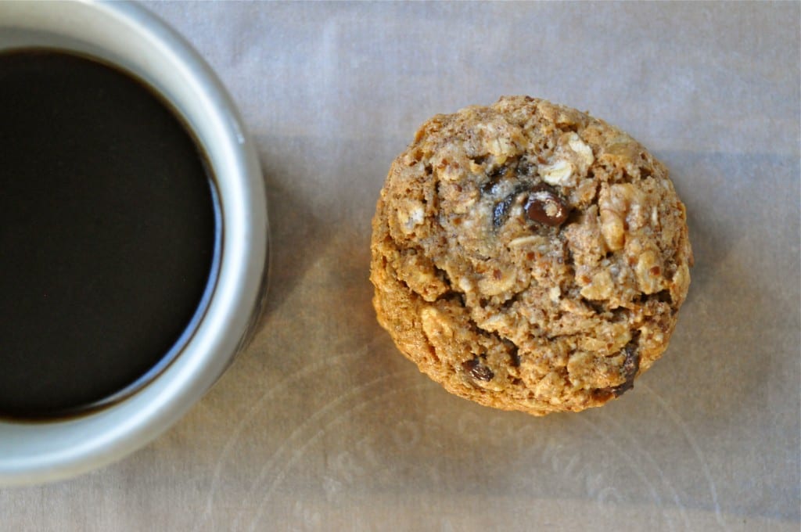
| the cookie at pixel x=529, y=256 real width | 6.2 cm. |
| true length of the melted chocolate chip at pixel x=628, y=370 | 1.0 cm. |
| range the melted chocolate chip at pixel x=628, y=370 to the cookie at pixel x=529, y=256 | 3.0 cm. |
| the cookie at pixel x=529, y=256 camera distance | 21.3 cm. |
